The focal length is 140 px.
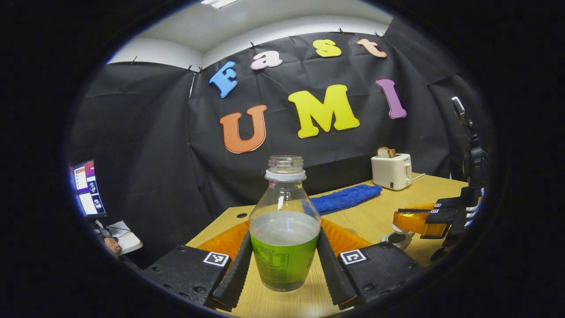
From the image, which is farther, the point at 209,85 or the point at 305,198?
the point at 209,85

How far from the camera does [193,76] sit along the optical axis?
2.557 feet

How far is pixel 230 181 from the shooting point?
732 millimetres

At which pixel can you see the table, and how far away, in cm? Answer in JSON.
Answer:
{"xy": [371, 217], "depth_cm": 32.5}

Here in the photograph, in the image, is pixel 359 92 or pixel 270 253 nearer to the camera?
pixel 270 253

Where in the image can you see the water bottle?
[284, 225]

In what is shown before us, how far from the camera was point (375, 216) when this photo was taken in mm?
319

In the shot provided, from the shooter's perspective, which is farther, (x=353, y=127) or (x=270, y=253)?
(x=353, y=127)

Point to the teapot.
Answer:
(397, 238)

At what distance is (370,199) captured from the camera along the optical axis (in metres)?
0.434

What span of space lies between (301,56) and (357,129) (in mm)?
618

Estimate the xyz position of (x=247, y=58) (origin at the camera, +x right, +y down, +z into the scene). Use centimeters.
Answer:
(-24.6, -82.0, 71.6)

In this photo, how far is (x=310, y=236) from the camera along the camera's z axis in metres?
0.096

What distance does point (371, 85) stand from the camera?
1.933 ft

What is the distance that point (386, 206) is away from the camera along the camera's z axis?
13.71 inches

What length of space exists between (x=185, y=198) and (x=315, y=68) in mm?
1110

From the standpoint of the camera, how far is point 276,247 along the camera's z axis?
9.0 cm

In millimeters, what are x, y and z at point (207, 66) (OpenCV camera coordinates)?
(-613, -881, 759)

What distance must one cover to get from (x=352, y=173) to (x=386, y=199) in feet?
0.897

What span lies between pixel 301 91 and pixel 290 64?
0.795ft
